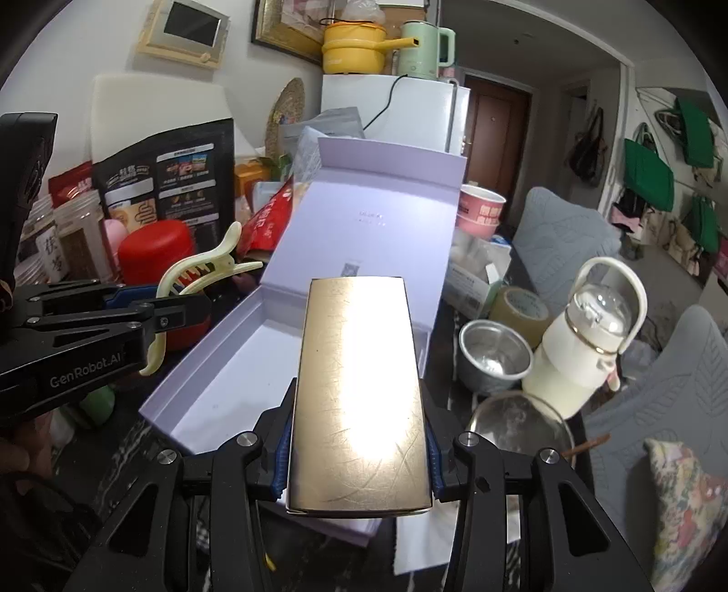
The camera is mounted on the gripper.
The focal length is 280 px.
I'm trying to figure out the layout here. Is the kettle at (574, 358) on the left or the right of the gold box at (357, 441) in the photo?
Right
Tell me whether the gold box at (357, 441) has to head closer to the camera or farther from the camera to reach the kettle.
Farther
I need to know whether the gold box at (357, 441) is narrow enough for fingers that open to 0.8 in. Is it? True or false?
False
